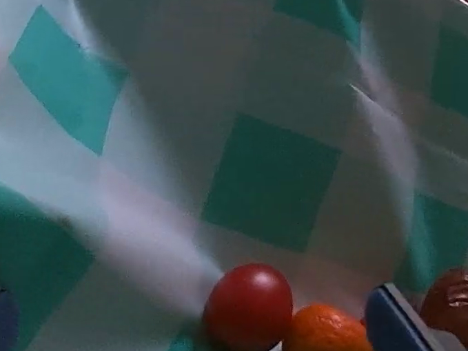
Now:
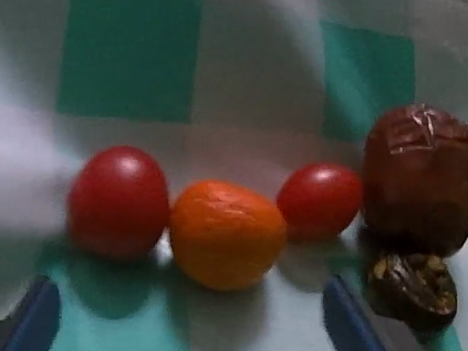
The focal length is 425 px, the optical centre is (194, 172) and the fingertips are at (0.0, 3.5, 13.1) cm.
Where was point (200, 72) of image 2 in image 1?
[321, 213]
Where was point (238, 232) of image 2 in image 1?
[348, 348]
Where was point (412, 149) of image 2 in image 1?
[465, 304]
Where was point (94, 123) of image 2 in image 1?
[230, 235]
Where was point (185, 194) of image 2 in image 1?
[306, 310]
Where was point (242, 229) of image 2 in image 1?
[351, 346]
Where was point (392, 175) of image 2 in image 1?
[446, 322]
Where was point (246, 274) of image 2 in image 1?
out of view
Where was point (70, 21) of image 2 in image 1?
[229, 142]
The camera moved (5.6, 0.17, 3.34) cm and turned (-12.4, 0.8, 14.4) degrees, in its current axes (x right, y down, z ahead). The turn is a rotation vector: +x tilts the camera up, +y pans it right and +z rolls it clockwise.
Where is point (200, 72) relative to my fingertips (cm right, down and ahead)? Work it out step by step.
Match in image 1: (321, 213)
Lens distortion: small
Corrected for the turn = (321, 213) rotated by (12.4, -0.8, -14.4) degrees = (311, 89)
Disparity in x = 311 - 200 = 111 px
Pixels from centre = 311 - 194 = 117 px
Depth = (focal length · move right - pixels from centre · move ahead) / disparity = (425 · 5.6 - 117 · 3.34) / 111 = (2380 - 390.78) / 111 = 1989.22 / 111 = 17.9 cm
Right of the camera = (x - centre x) · depth / focal length = (200 - 194) · 17.9 / 425 = 0.3 cm
Down from the camera = (y - centre y) · depth / focal length = (72 - 172) · 17.9 / 425 = -4.2 cm
Offset = (right, down, depth) - fingertips = (0.3, -4.2, 17.9) - (0.0, 3.5, 13.1) = (0.3, -7.7, 4.8) cm
Between the fingers? no
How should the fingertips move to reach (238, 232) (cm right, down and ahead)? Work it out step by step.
Match in image 1: (348, 348)
Lens distortion: too large to triangulate
Depth by eye ≈ 13.3 cm
Right of the camera = (x - centre x) · depth / focal length = (238 - 194) · 13.3 / 425 = 1.4 cm
Down from the camera = (y - centre y) · depth / focal length = (232 - 172) · 13.3 / 425 = 1.9 cm
Offset = (right, down, depth) - fingertips = (1.4, 1.9, 13.3) - (0.0, 3.5, 13.1) = (1.4, -1.6, 0.2) cm
Between the fingers? maybe
